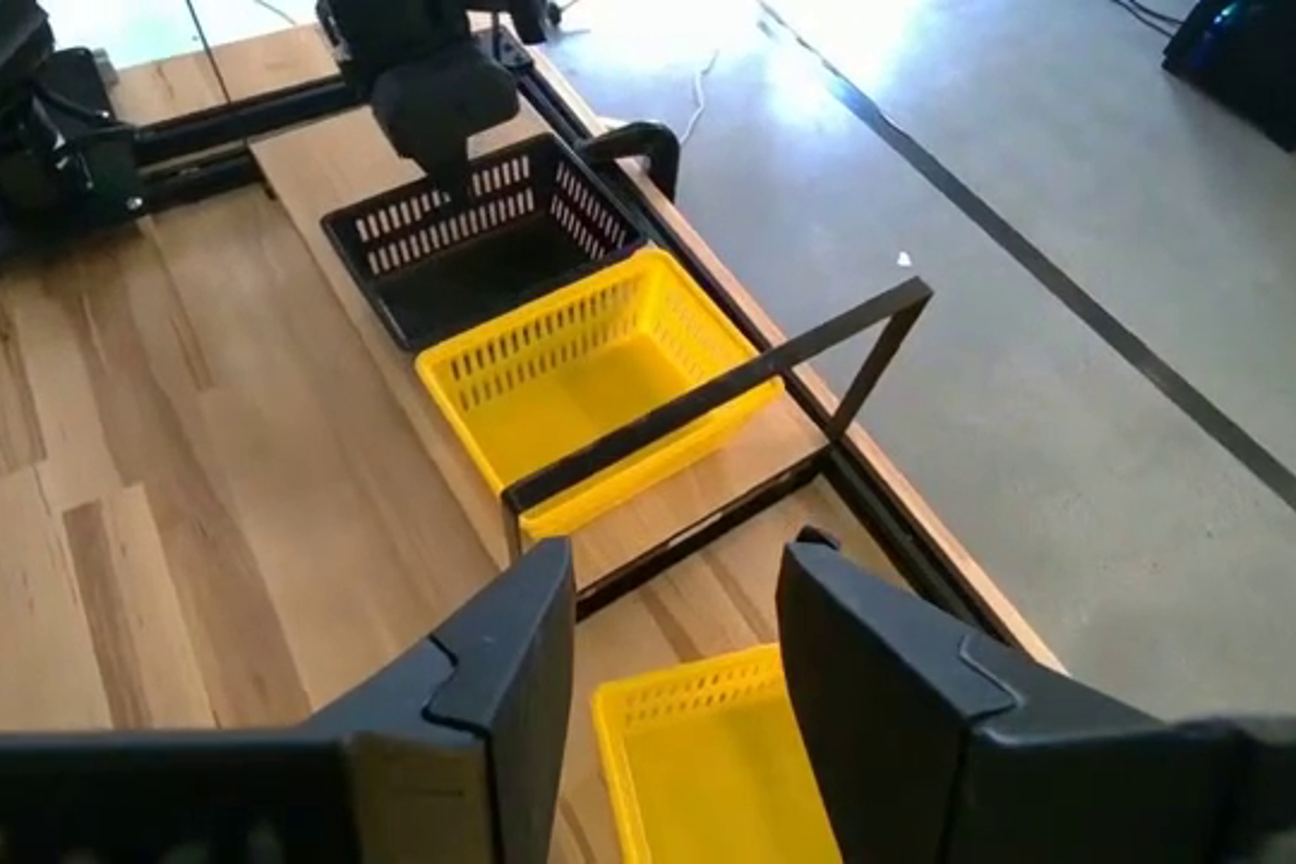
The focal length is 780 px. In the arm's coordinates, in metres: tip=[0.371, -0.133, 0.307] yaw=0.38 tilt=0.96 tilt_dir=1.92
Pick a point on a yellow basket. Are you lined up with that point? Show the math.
Yellow basket: pixel (541, 380)
Going straight down, the gripper lands at: (603, 848)
Offset right in the picture: about -0.040 m
Offset up in the picture: about 0.244 m
Picture right, in the arm's axes = (cos(yaw), sin(yaw)) = (cos(0.38), sin(0.38)) = (0.929, 0.371)
Picture up, in the arm's axes = (-sin(yaw), cos(yaw)) = (-0.371, 0.929)
Move = offset right * picture right + offset up * picture up = -0.040 * (0.929, 0.371) + 0.244 * (-0.371, 0.929) = (-0.128, 0.212) m
New position = tip + move = (0.371, -0.133) + (-0.128, 0.212) = (0.243, 0.079) m
Length of the move = sqrt((-0.128)^2 + 0.212^2) = 0.248 m
Lined up (within 0.02 m)? 0.248 >= 0.02, so no
